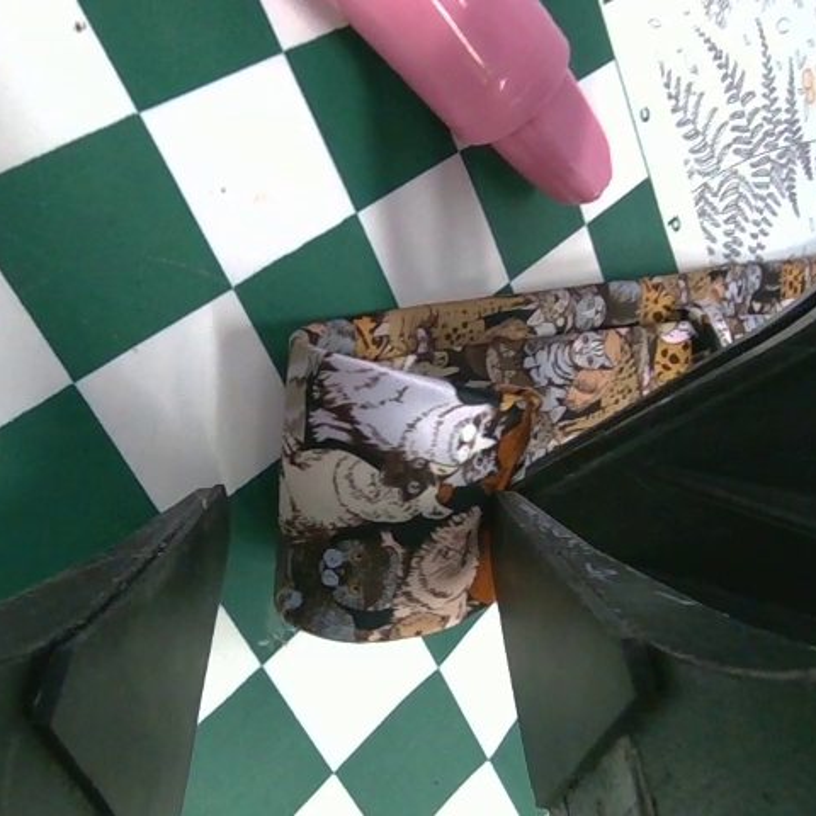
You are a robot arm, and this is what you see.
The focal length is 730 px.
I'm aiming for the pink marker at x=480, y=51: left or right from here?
right
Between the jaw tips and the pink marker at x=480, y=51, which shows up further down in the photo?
the jaw tips
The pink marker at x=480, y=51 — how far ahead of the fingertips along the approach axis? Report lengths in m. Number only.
0.072
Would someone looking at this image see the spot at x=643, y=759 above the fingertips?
no
